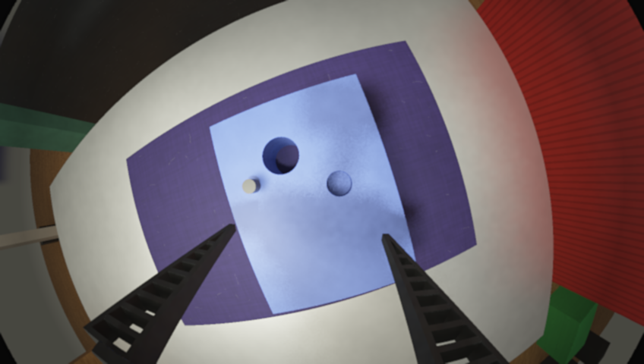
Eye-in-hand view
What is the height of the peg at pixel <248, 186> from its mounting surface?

~1.3 cm

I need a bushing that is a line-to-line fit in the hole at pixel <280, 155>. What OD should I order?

~3.3 cm

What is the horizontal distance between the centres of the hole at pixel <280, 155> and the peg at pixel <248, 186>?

~3.5 cm

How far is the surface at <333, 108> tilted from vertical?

~90 degrees

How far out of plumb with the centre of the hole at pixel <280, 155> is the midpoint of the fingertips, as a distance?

~6.0 cm

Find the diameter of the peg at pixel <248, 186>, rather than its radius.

~1.2 cm

